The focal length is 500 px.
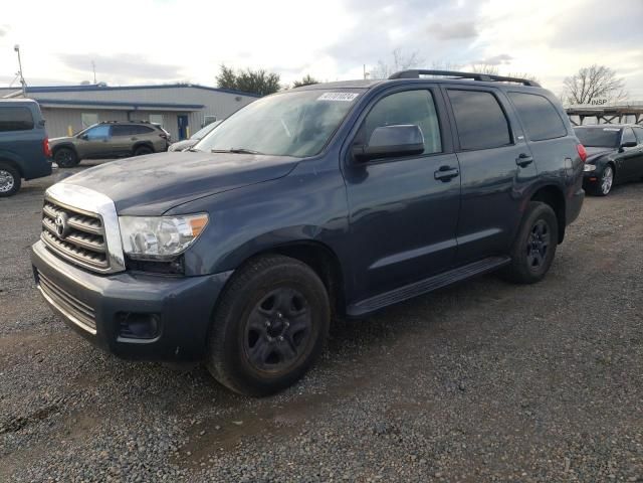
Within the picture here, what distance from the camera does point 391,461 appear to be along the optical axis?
236cm

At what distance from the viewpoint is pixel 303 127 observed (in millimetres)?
3420

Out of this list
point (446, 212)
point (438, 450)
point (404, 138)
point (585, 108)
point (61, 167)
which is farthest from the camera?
point (585, 108)

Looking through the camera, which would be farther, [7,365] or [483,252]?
[483,252]

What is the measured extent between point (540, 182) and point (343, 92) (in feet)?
7.11

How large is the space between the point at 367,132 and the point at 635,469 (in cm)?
233

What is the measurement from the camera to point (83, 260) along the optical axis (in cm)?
271

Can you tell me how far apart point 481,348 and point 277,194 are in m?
1.86

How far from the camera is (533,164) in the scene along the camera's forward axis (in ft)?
14.8

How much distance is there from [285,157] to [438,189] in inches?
46.3

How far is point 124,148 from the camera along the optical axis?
63.6 feet

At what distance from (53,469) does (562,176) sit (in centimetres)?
468

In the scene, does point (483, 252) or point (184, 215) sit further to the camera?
point (483, 252)

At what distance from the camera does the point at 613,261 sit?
5727mm

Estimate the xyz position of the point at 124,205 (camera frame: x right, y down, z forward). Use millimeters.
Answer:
(-999, -181, 2549)

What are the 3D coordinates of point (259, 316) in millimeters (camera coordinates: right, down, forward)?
(-339, 411, 2766)

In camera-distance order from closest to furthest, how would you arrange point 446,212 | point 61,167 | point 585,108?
point 446,212 < point 61,167 < point 585,108

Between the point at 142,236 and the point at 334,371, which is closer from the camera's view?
the point at 142,236

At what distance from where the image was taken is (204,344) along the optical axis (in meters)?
2.59

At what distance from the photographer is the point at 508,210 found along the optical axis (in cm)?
430

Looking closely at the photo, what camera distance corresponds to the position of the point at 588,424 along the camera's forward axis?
2645 mm

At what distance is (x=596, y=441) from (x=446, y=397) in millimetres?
766

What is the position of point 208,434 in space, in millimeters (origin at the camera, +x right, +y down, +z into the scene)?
(-580, 986, 2582)
